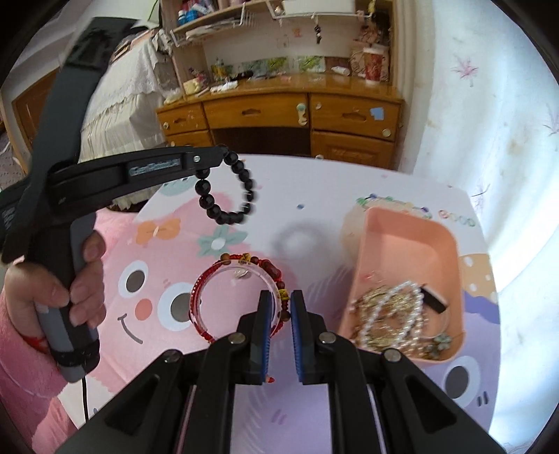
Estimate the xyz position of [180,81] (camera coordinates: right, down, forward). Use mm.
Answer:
(-601, -956, 921)

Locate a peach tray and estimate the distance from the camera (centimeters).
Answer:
(412, 244), 25.7 centimeters

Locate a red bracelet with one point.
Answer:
(241, 297)

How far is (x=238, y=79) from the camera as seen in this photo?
0.932 metres

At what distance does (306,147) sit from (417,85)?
531 mm

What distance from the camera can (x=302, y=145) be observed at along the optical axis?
84.1cm

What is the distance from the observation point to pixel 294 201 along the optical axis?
13.27 inches

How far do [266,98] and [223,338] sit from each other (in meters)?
0.863

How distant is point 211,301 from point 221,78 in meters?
1.413

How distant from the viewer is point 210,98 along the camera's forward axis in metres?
0.754

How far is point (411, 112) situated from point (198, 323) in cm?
71.7

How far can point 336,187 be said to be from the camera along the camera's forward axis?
13.73 inches

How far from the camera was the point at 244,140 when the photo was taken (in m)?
0.913

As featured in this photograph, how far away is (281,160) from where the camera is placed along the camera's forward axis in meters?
0.422

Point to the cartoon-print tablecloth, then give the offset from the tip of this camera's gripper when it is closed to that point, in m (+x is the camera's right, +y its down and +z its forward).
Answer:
(314,196), offset (0.055, -0.109, 0.211)

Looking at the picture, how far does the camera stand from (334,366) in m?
0.063

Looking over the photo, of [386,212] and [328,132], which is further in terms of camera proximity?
[328,132]

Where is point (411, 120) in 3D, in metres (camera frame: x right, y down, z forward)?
(0.394, -0.362, 0.481)

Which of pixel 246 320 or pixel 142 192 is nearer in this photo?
pixel 246 320

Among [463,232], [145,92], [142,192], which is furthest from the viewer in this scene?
[142,192]
